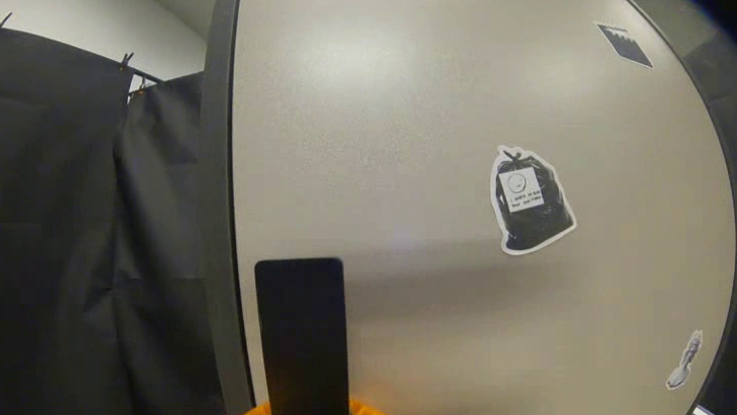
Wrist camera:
[request] Is the distance from the camera to the spot at pixel (414,19) greater than the distance to the spot at pixel (574,317)?
[reply] Yes
[request] how far apart the spot at pixel (282,330) and the spot at pixel (574,317)
[reply] 0.140 meters
[request] Straight-line distance, the spot at pixel (240,121) to the point at pixel (475,187)?
[reply] 0.115 meters
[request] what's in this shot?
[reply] A beige panel with a dark frame and three flat cutout pictures on it, with black curtain-like sheeting to the left and a black rectangular piece with some orange at the bottom edge.
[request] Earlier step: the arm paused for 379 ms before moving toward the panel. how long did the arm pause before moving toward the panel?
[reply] It paused for 379 ms.
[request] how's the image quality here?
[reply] Slightly soft, with glare on the panel
[request] How far does the spot at pixel (470,341) lie from the point of view of this shot?
[reply] 0.137 meters
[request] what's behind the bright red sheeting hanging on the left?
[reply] The sheeting on the left is black, not red.
